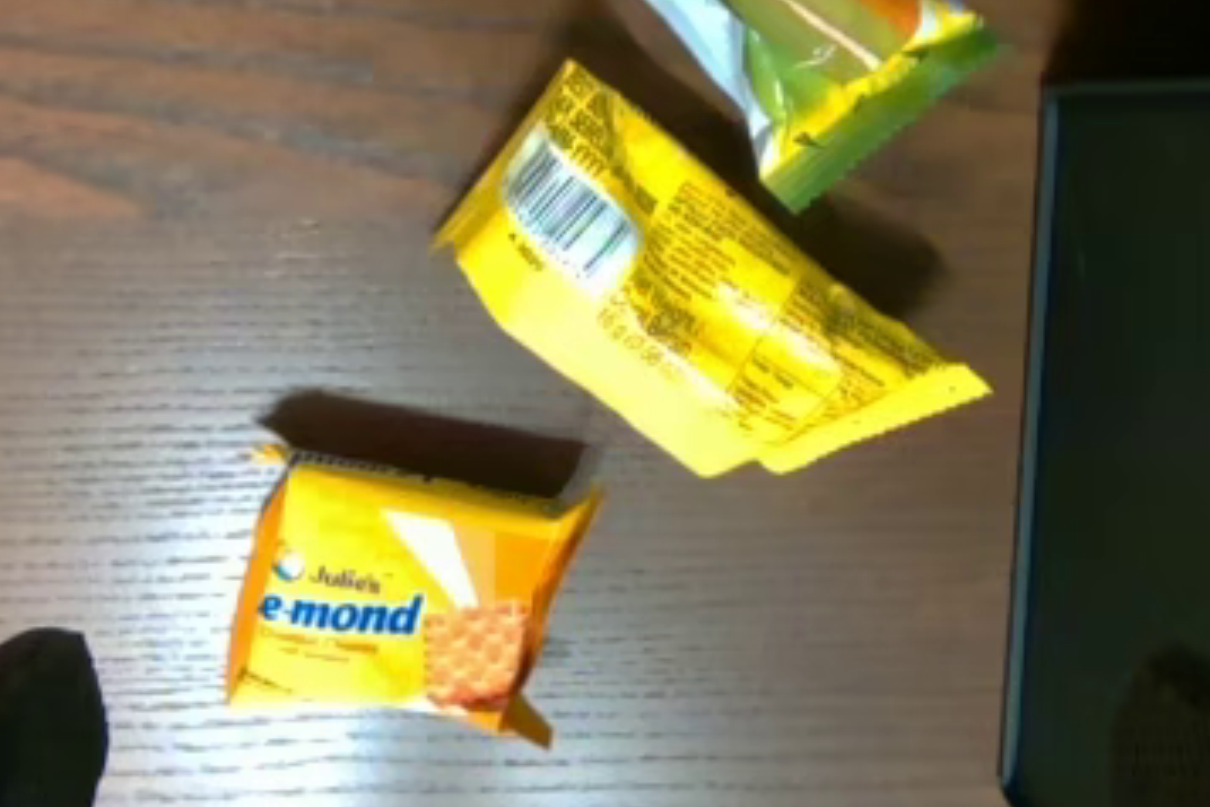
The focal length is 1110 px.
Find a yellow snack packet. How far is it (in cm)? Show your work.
Pixel: (632, 269)
Edge pixels: (495, 159), (852, 439)
Apparent span = √((852 - 495)² + (439 - 159)²) = 454 px
True span ≈ 9.4 cm
Distance = focal length × true span / apparent span = 1110 × 9.4 / 454 = 23.0 cm
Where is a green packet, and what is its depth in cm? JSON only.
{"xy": [828, 32], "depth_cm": 20.8}
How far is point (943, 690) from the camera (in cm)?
27.8
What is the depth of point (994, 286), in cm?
25.8
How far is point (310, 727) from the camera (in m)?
0.260
